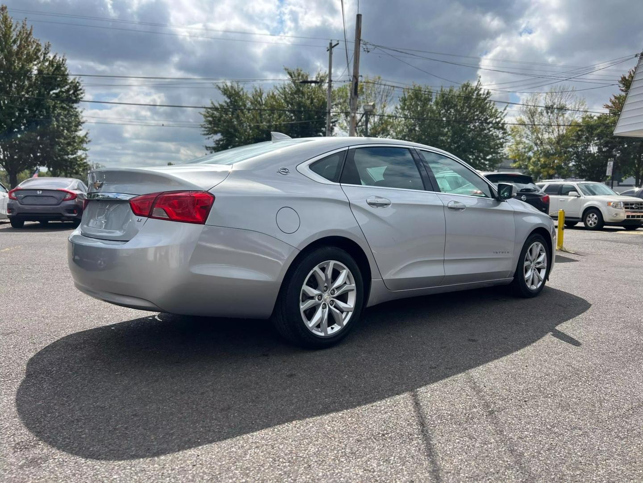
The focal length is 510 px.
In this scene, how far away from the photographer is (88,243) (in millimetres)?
3494

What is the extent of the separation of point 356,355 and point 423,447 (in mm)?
1295

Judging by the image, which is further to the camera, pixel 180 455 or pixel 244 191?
pixel 244 191

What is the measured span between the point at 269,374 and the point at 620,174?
6686 cm

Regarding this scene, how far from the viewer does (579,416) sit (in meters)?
2.79

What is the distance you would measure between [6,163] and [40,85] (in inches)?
210

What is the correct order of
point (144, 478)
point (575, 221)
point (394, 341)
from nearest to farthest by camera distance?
point (144, 478), point (394, 341), point (575, 221)

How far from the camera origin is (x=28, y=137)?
31.9 meters

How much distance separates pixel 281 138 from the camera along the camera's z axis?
4633mm

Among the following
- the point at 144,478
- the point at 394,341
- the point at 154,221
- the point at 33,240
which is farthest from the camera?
the point at 33,240

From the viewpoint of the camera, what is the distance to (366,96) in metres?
45.2

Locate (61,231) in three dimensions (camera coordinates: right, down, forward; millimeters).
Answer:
(-6403, -237, 12656)

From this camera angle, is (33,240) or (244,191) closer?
(244,191)

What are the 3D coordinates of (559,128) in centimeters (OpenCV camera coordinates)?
(2195, -1041, 4738)

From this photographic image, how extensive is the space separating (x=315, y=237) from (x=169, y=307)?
1.06m

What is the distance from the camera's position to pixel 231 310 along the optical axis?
336 centimetres

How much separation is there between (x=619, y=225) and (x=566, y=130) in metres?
34.7

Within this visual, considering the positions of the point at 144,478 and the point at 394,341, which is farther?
the point at 394,341

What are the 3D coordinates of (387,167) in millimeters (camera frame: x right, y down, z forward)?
(566, -634, 4379)

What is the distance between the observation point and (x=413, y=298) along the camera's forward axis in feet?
18.8

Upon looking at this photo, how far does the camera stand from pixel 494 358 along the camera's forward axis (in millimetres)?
3713

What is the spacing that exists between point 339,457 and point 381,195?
2.27 m

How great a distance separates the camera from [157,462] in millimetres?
2254
